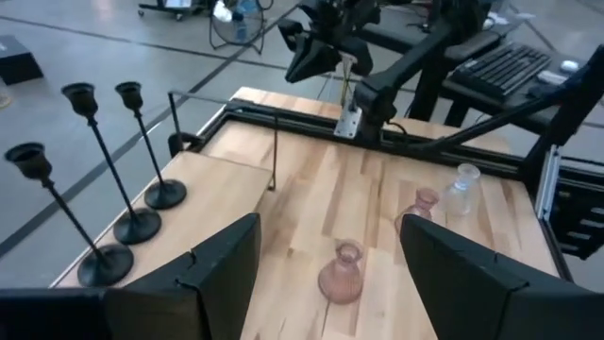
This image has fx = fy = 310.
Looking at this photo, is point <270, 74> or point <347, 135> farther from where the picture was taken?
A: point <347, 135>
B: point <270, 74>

B

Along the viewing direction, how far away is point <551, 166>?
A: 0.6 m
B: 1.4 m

A

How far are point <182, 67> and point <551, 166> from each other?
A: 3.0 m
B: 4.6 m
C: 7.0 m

A

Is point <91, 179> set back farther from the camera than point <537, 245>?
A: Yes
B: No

A

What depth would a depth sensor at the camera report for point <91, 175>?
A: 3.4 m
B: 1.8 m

B

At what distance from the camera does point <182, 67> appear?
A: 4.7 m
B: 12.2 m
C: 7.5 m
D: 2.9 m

D

